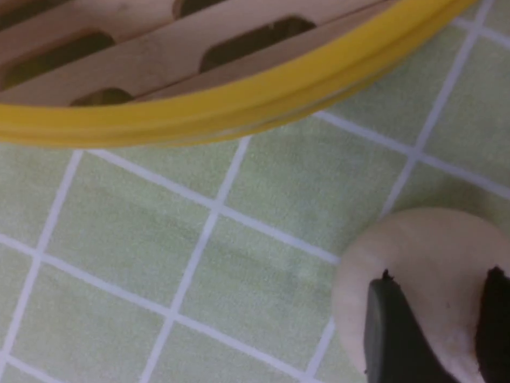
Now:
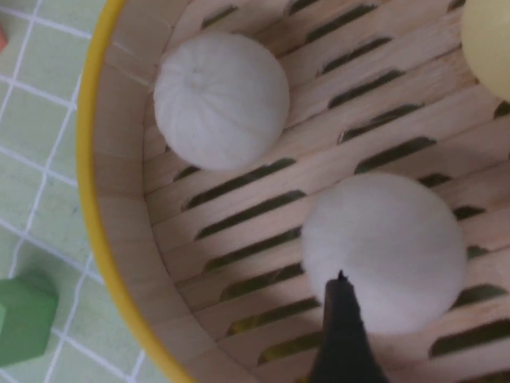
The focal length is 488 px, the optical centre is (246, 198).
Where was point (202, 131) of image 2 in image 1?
out of view
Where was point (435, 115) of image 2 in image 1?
out of view
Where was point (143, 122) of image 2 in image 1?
out of view
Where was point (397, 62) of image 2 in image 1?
out of view
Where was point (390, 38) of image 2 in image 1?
out of view
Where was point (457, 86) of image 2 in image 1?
out of view
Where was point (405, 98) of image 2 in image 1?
out of view
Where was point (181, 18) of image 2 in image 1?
out of view
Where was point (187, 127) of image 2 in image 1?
out of view
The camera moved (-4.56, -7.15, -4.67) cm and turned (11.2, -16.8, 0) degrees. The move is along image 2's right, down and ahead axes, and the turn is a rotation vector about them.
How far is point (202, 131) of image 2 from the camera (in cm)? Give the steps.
In image 1: out of view, so can't triangulate
Depth ≈ 18.0 cm
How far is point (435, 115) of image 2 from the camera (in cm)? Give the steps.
In image 1: out of view, so can't triangulate
Depth ≈ 18.5 cm
